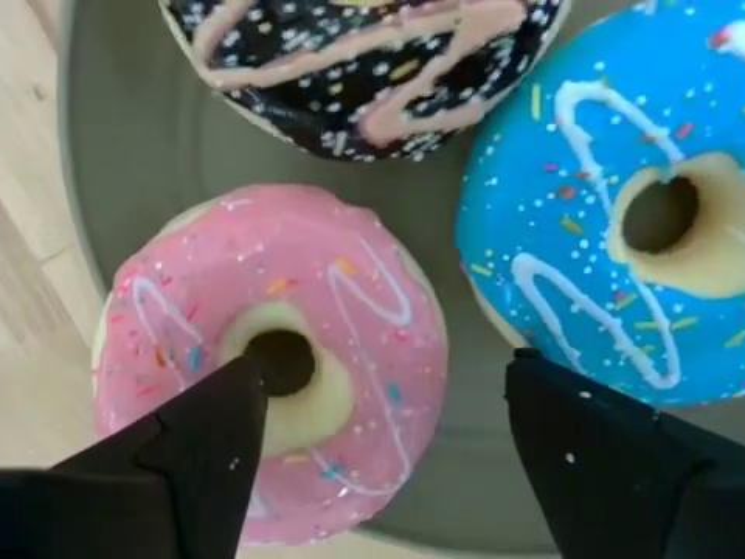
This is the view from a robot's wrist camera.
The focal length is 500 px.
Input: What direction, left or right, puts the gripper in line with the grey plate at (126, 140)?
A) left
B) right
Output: A) left
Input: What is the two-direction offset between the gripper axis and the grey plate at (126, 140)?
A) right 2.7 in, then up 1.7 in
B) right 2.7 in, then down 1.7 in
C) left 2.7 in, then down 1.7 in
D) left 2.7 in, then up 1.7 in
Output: D) left 2.7 in, then up 1.7 in
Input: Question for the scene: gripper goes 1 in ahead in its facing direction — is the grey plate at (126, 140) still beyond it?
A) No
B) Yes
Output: B) Yes
